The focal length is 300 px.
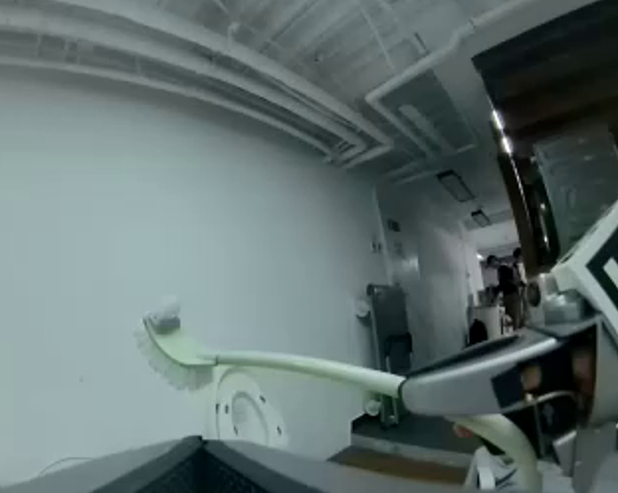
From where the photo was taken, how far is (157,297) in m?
1.27

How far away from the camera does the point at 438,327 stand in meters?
4.35

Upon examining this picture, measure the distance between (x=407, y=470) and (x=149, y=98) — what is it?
2.87 m

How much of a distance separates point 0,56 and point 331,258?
2547 mm

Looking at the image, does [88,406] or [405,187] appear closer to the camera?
[88,406]

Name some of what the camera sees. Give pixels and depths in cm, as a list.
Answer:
- brush (185, 351): 27.6 cm

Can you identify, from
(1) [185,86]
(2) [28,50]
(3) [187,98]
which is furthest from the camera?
(3) [187,98]

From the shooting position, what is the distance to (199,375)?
0.888 ft

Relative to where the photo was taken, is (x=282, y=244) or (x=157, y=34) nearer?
(x=157, y=34)

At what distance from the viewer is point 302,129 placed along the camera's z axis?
247.4 centimetres

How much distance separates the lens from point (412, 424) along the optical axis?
227.0 centimetres

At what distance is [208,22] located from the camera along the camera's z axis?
4.884ft

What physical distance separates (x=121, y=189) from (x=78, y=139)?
348 mm

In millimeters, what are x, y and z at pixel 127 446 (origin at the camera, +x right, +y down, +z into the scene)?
(-723, 874, 941)

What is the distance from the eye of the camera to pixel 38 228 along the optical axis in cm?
91.0

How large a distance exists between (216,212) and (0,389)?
1.43 meters

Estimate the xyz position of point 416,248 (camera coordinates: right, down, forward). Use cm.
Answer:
(145.3, 0.9, 425.3)

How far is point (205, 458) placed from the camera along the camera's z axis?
0.274ft
